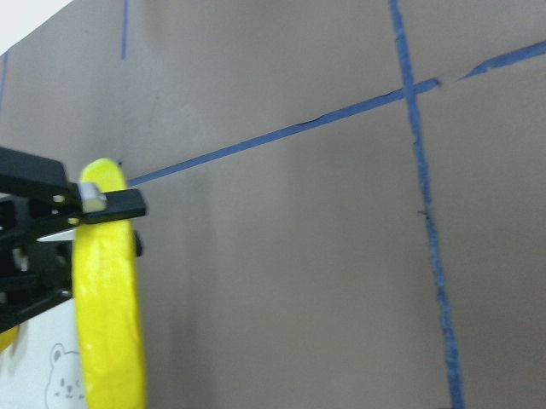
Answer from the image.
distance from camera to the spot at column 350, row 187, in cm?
36.4 centimeters.
